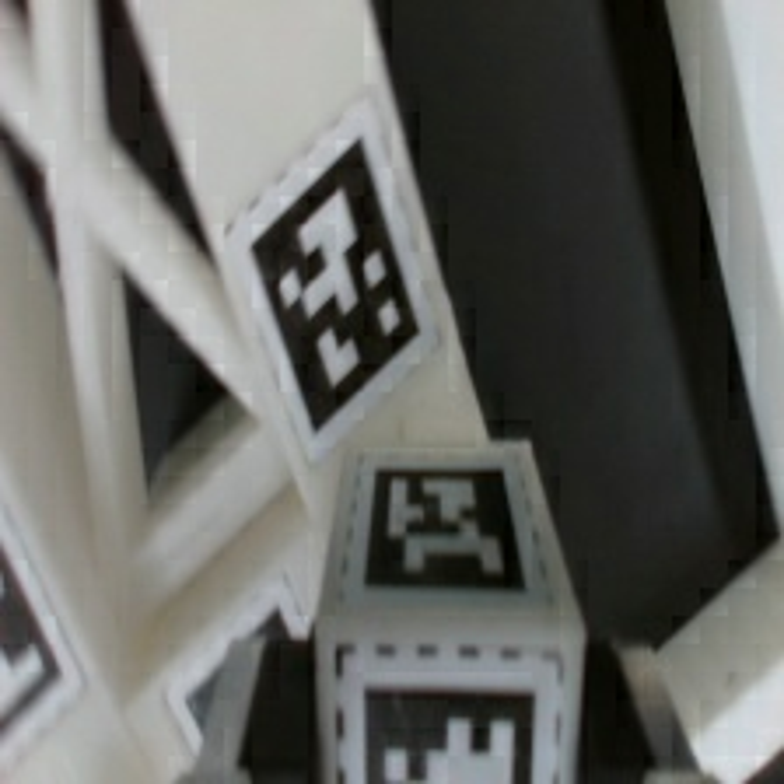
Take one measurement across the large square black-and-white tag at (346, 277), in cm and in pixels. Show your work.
Physical span ≈ 3.4 cm
Opposite edges: (252, 311), (414, 254)
Apparent span = √((414 - 252)² + (311 - 254)²) = 172 px
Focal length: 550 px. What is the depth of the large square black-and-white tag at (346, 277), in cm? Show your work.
Depth = focal length × physical span / apparent span = 550 × 3.4 / 172 = 10.9 cm
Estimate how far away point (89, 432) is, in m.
0.125
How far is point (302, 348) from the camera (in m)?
0.114
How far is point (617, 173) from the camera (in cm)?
18.8
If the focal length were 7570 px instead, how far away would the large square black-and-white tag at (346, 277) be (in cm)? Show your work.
Depth = focal length × physical span / apparent span = 7570 × 3.4 / 172 = 149.6 cm
